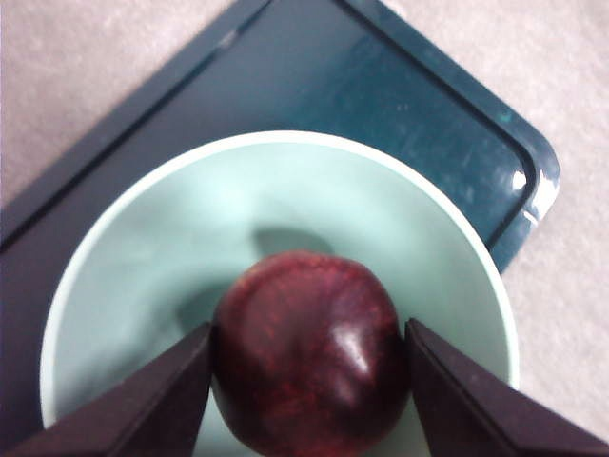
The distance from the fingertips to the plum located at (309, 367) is 0.022 meters.
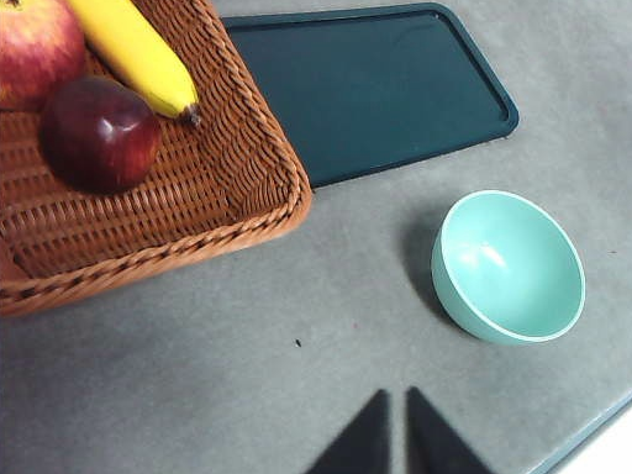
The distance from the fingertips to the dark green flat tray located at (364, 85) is 0.417 meters.
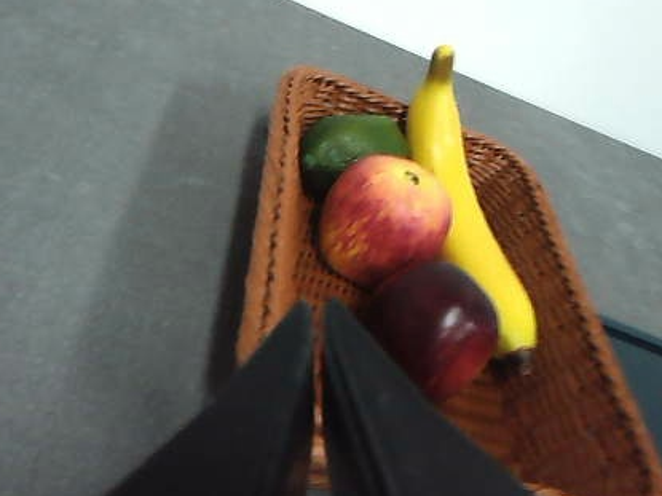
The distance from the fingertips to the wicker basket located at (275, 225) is 0.214 meters.
